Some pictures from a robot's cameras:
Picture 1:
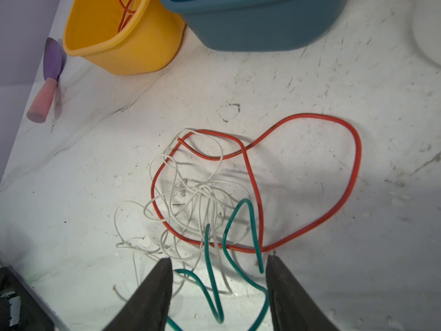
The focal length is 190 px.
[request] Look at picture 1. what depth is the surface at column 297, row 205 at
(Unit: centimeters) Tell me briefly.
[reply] Somewhere near 14.2 centimeters.
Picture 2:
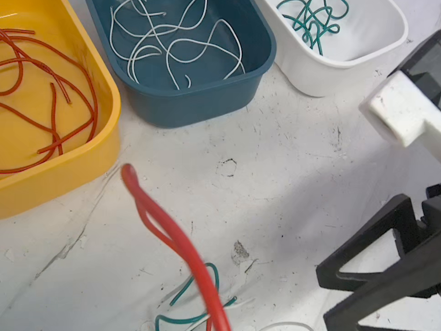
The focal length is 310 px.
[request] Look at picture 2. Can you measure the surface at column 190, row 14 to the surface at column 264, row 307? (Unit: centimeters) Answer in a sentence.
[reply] I'd say 35.0 centimeters.
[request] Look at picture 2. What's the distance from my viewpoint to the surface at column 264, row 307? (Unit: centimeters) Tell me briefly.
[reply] About 26.6 centimeters from the camera.
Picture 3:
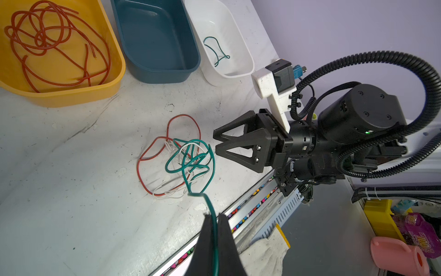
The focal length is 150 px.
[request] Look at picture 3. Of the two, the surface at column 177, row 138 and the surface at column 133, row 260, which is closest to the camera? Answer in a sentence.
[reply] It's the surface at column 133, row 260.
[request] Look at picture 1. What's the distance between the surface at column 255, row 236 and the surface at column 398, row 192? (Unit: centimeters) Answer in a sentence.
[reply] I get 9.5 centimeters.
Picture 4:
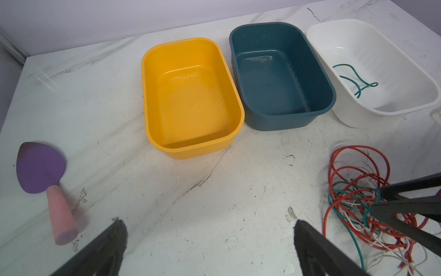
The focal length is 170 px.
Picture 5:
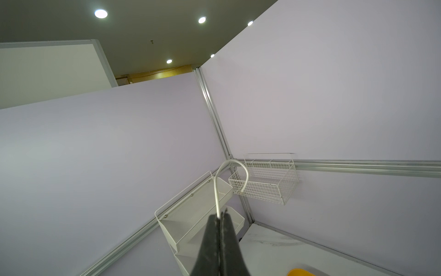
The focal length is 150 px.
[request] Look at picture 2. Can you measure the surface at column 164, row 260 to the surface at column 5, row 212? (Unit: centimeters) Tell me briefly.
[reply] 13.2 centimeters
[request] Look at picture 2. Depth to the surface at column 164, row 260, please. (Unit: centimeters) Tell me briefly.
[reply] 28.0 centimeters or so.
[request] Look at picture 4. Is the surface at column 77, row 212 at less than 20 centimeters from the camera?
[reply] no
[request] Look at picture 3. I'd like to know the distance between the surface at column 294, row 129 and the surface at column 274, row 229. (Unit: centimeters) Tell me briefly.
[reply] Looks like 30.0 centimeters.
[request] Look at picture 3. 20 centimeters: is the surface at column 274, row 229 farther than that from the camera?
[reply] yes
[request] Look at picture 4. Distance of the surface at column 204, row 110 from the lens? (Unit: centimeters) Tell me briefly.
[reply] Close to 35.4 centimeters.
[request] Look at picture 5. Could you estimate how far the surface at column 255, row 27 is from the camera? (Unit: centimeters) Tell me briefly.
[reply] 57.8 centimeters.
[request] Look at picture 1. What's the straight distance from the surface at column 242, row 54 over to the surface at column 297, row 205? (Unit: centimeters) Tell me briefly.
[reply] Close to 14.6 centimeters.
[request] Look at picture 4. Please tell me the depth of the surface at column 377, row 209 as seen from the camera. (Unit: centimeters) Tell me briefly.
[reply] Somewhere near 20.6 centimeters.
